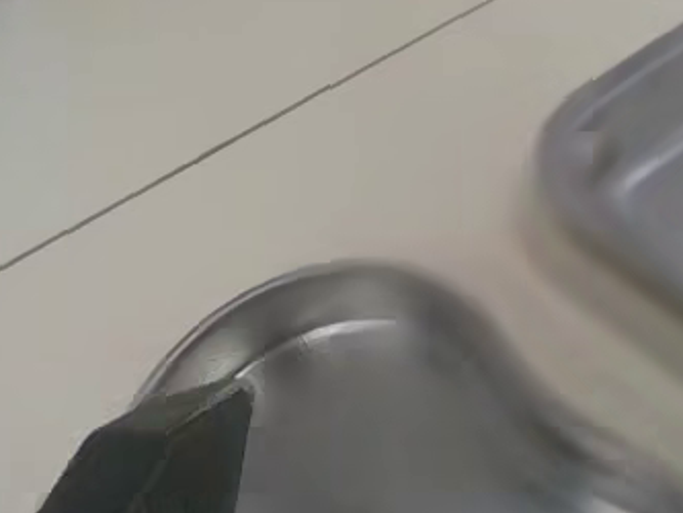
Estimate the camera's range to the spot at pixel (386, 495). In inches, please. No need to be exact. ~8 in
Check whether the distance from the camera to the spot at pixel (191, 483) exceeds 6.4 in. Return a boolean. false
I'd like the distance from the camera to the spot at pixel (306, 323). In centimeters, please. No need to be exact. ~25 cm
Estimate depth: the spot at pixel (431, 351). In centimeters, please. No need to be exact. ~23 cm
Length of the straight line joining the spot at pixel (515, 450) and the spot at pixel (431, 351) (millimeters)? ~41 mm
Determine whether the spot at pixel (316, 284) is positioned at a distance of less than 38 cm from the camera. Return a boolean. true
